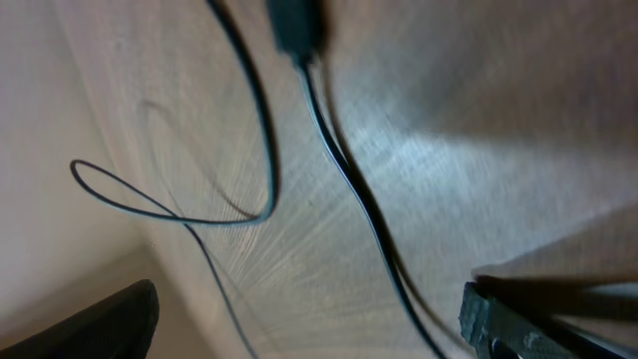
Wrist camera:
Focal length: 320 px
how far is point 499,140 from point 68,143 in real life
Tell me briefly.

That's roughly 691 mm.

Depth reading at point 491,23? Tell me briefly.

It's roughly 62 mm from the lens.

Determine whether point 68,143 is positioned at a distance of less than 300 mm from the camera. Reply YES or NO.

NO.

